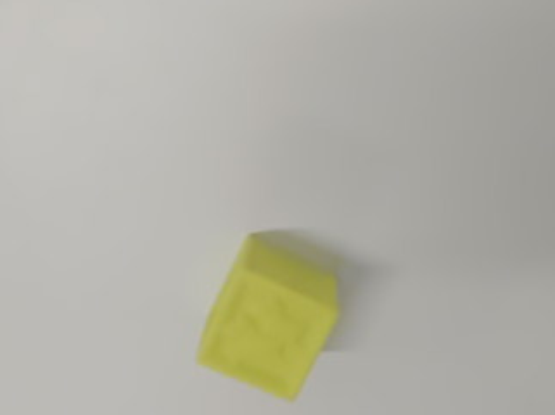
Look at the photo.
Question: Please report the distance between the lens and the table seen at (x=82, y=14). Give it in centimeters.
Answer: approximately 44.1 cm

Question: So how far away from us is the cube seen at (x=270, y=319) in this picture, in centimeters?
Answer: approximately 42.9 cm

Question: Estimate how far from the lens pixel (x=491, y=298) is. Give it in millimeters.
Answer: approximately 476 mm

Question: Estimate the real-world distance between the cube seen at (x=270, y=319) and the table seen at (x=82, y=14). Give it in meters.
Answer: approximately 0.179 m

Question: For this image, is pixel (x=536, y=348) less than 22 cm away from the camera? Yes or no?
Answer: no

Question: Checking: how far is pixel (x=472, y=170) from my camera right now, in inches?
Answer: approximately 18.0 in

